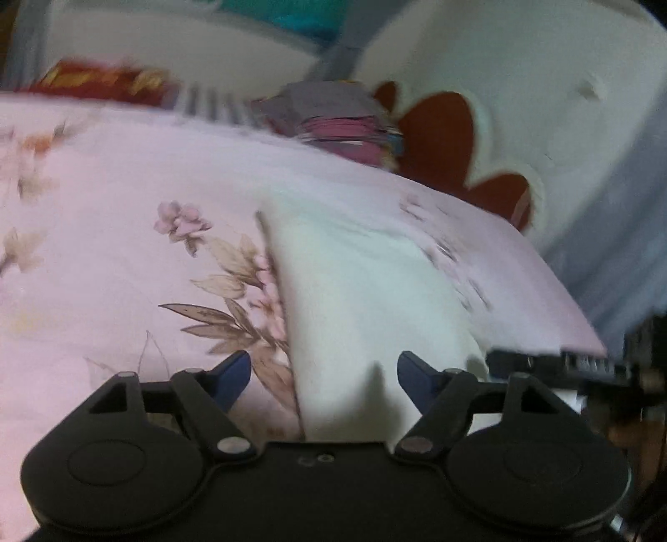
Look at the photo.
farther from camera: the spot at (222, 205) than the pink floral bed sheet near (104, 250)? (Y/N)
Y

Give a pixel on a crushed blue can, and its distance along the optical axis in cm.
There isn't a crushed blue can in this view.

In this picture, how far from the camera is the spot at (319, 56)? Use a full sentence.
In this image, the depth of the spot at (319, 56) is roughly 150.0 cm.

